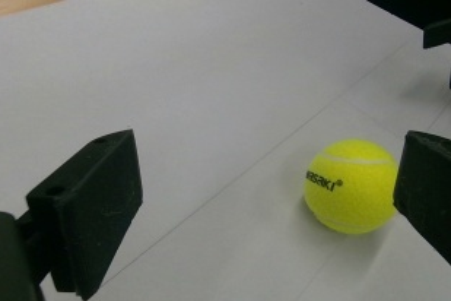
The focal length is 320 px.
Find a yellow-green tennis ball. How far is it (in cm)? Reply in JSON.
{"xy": [349, 181], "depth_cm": 19.9}
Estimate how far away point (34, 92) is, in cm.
27.0
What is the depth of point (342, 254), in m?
0.23
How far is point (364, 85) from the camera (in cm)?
36.9
